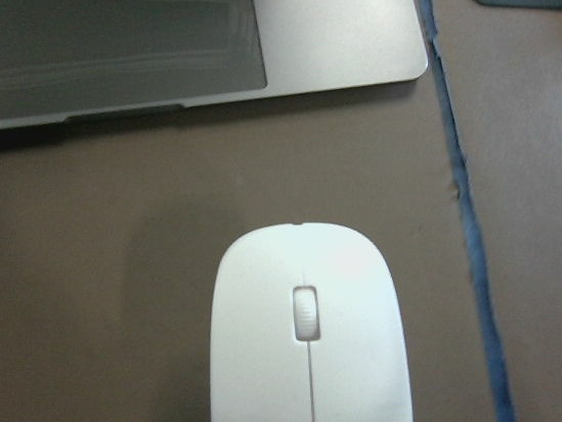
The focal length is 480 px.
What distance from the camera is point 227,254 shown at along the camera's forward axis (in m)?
0.139

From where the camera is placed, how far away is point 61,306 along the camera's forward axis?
209 mm

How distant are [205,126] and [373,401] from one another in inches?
6.05

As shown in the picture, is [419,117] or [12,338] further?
[419,117]

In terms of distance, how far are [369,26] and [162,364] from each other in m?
0.195

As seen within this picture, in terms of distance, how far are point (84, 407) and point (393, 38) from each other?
0.230m

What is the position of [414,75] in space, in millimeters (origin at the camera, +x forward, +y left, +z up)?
(247, -69, 70)

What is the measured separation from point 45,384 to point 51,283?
0.043 meters

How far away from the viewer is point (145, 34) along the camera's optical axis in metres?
0.234

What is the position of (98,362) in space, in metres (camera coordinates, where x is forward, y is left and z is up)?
(0.206, 0.079, -0.065)

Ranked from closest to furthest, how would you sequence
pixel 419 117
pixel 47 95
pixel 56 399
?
pixel 56 399, pixel 47 95, pixel 419 117

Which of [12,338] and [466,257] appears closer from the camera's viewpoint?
[12,338]

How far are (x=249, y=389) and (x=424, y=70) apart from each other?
191 millimetres

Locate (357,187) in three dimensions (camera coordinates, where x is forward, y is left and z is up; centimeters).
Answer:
(23.5, -3.8, 1.1)

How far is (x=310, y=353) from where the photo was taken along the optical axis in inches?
5.01

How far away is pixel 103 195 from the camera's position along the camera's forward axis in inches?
8.67

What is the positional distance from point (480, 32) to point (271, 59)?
0.389 ft

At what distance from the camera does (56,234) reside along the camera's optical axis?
21.4 cm

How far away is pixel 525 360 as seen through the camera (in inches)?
8.97

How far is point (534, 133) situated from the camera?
25.3 cm

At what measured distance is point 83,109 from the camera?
0.224 metres

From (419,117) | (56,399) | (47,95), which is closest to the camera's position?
(56,399)

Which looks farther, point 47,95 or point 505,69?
point 505,69
